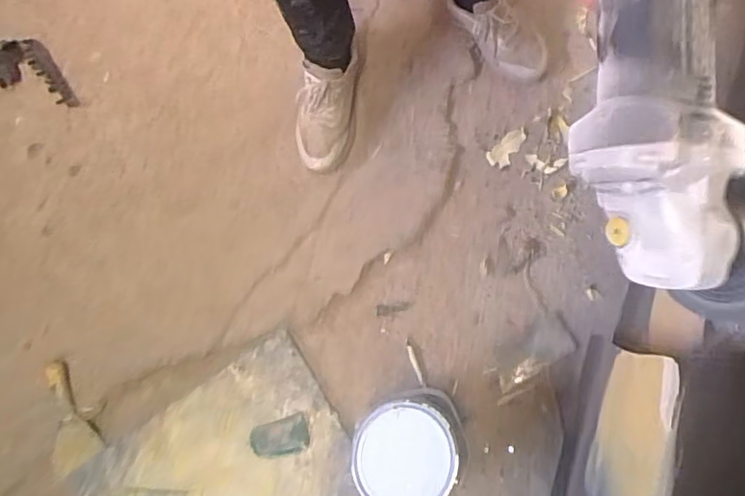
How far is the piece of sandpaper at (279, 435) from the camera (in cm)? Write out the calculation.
Edges: (249, 445), (309, 426)
Real size ≈ 10.8 cm
Size in the image = sqrt((309 - 249)^2 + (445 - 426)^2) = 63 px
Focal length ≈ 560 px
Distance = focal length * real size / size in the image = 560 * 10.8 / 63 = 96.0 cm
